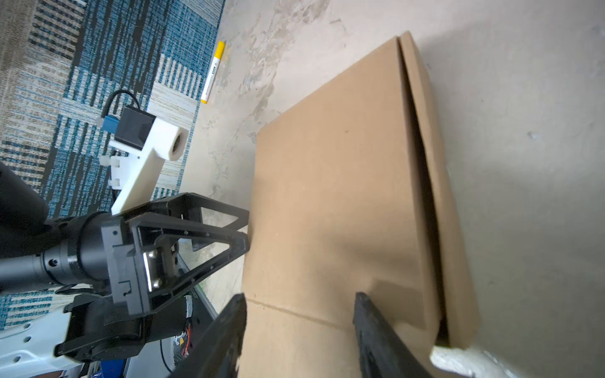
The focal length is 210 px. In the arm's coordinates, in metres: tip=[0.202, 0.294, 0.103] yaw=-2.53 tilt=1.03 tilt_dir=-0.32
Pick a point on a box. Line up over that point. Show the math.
Box: pixel (354, 217)
Going straight down, the gripper lands at: (337, 300)
Error right in the image ≈ 0.013 m
Error up in the image ≈ 0.041 m
Image right, in the arm's axes = (cos(yaw), sin(yaw)) = (cos(-2.53), sin(-2.53)) = (-0.819, -0.574)
Image up, in the arm's axes = (-sin(yaw), cos(yaw)) = (0.574, -0.819)
Move = error right × image right + error up × image up = 0.013 × (-0.819, -0.574) + 0.041 × (0.574, -0.819) = (0.013, -0.041) m
Goal = tip + move = (0.202, 0.294) + (0.013, -0.041) = (0.215, 0.253) m
Length of the move = √(0.013² + (-0.041)²) = 0.043 m
Lined up before the move (within 0.02 m)? 0.043 ≥ 0.02, so no
